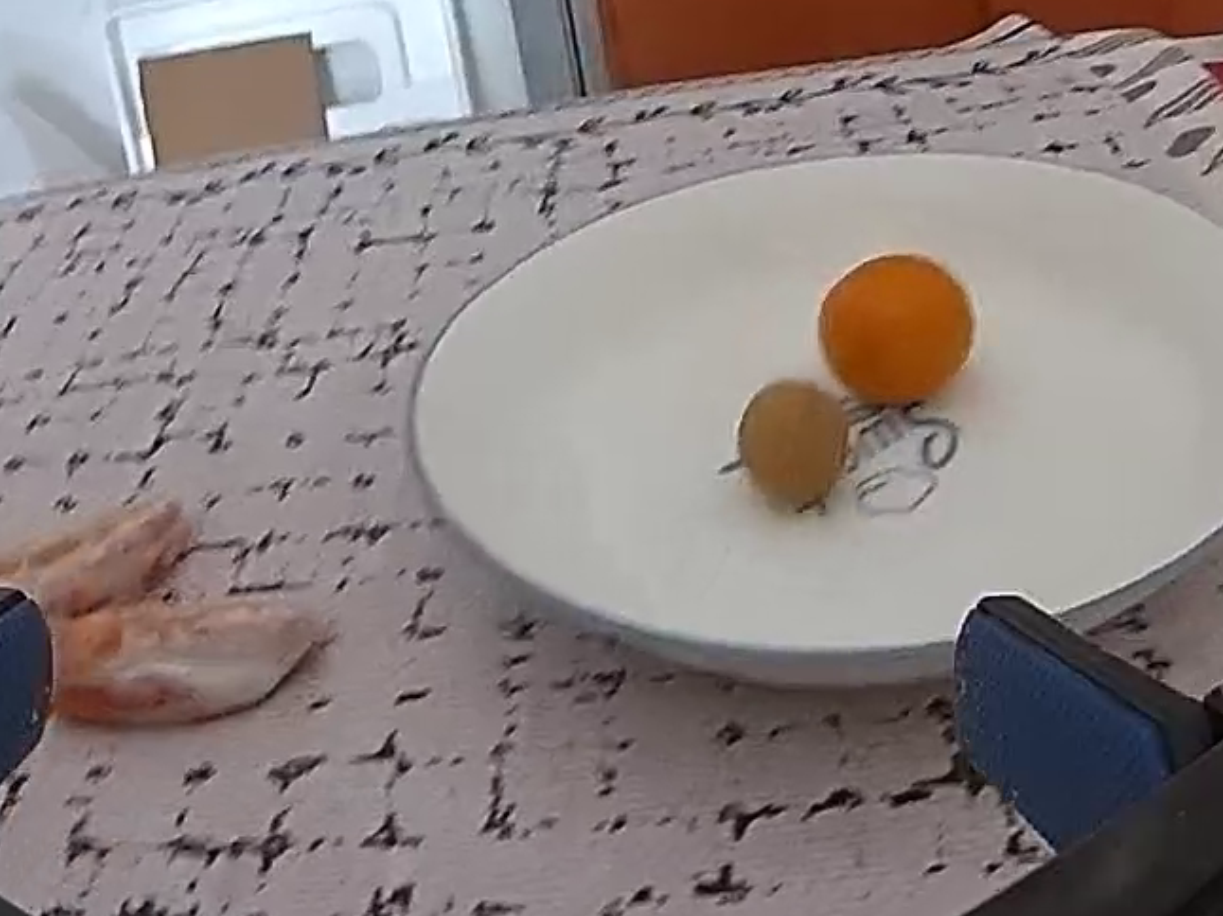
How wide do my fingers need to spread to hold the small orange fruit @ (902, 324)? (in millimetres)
~37 millimetres.
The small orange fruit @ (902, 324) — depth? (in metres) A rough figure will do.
~0.32 metres.
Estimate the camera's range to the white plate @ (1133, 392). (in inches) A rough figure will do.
~12 inches.
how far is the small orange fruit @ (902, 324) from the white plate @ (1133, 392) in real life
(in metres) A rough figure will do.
~0.06 metres.
